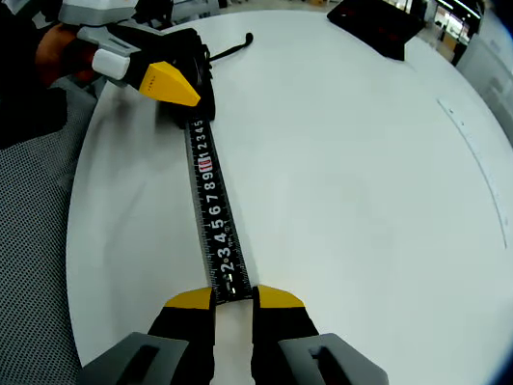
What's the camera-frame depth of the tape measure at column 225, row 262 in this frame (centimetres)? 11.3
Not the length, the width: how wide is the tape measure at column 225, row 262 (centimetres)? 2.3
